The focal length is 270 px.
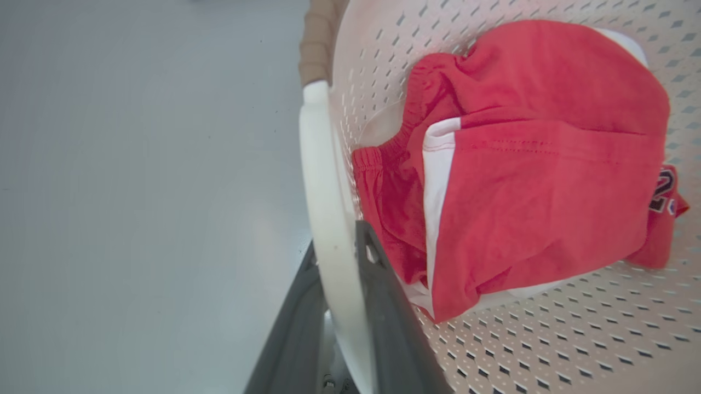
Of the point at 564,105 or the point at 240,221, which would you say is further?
the point at 240,221

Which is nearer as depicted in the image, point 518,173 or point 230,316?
point 518,173

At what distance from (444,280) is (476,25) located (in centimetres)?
15.2

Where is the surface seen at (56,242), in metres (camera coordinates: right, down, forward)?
(-0.279, 0.051, 0.245)

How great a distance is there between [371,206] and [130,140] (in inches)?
9.28

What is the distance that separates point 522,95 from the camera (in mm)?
146

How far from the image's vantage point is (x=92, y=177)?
9.64 inches

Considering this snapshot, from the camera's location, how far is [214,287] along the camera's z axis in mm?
232

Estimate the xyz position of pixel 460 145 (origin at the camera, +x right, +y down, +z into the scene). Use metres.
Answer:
(0.063, -0.025, 0.152)

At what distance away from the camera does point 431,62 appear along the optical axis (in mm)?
158

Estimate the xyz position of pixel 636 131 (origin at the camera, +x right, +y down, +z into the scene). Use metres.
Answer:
(0.173, -0.035, 0.152)

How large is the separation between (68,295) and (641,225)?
45.5 cm

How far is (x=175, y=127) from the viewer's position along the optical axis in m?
0.245

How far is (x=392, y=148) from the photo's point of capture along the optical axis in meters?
0.189

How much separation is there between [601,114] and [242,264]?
0.919 feet

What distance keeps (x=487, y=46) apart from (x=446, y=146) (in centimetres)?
6.1

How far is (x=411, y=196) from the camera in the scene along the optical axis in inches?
7.09

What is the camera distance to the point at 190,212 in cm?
23.6

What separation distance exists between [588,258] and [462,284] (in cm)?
7.3

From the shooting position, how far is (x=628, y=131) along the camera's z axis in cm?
15.2
